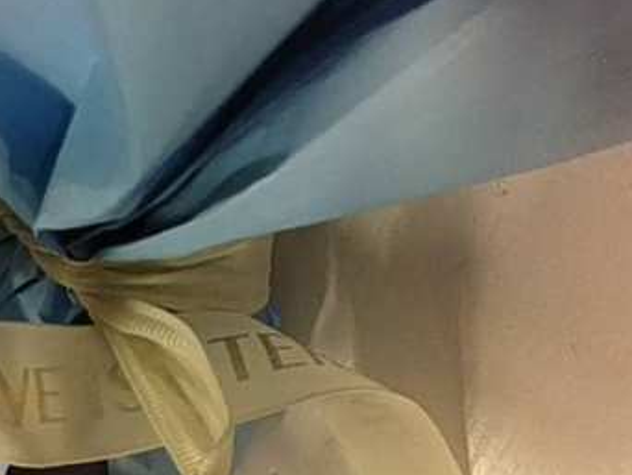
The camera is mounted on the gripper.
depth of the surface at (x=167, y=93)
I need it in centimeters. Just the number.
6.7
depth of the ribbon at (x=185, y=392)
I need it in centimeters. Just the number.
9.8
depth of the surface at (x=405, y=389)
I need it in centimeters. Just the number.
14.6
